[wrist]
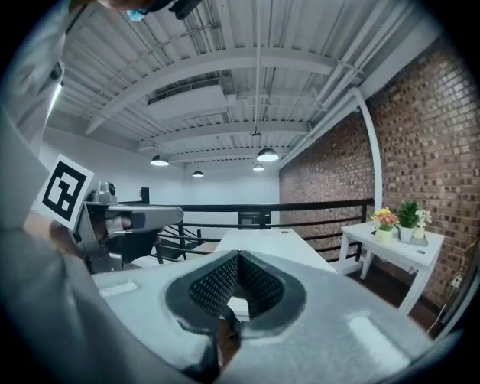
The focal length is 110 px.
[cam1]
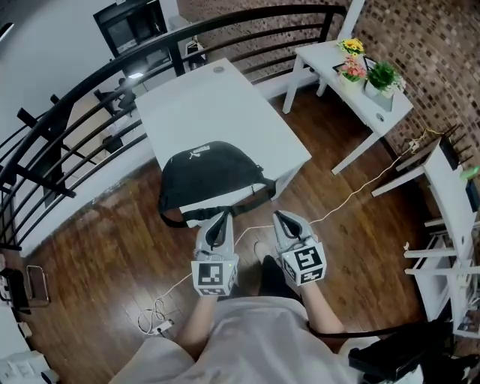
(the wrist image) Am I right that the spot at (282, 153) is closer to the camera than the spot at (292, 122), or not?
no
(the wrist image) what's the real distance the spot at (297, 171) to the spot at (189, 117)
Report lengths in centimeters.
374 cm
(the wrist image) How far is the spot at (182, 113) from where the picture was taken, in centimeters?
181 cm
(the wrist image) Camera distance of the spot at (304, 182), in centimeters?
347 cm
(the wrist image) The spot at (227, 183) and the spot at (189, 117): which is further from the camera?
the spot at (227, 183)
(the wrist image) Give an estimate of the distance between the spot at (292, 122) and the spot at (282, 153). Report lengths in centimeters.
210 cm
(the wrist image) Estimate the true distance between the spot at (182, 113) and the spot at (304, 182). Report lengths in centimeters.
377 cm
